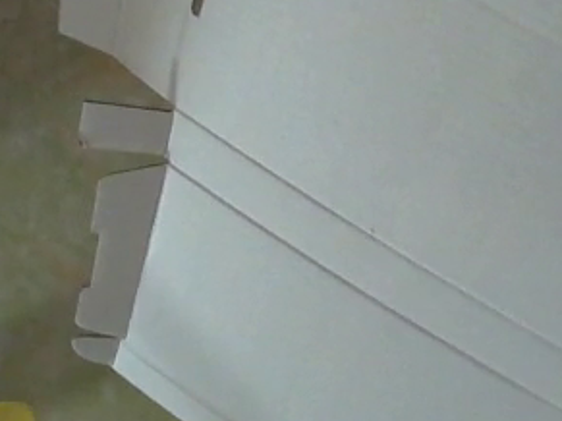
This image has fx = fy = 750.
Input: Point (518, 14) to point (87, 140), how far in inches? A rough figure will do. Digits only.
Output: 7
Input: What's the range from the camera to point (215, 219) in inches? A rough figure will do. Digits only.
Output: 12
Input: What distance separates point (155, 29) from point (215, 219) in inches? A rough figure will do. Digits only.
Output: 3
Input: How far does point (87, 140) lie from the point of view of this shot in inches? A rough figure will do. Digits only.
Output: 12
